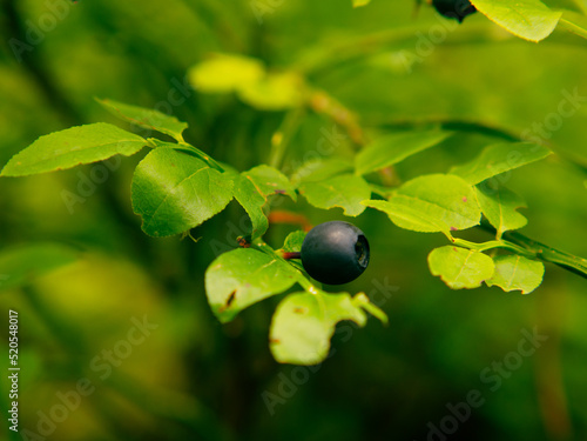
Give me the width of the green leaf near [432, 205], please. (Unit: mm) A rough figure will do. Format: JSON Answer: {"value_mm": 7}
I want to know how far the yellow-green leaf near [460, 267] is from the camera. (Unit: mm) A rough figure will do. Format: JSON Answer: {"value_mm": 92}
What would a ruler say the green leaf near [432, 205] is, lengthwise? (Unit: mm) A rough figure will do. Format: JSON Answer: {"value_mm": 14}
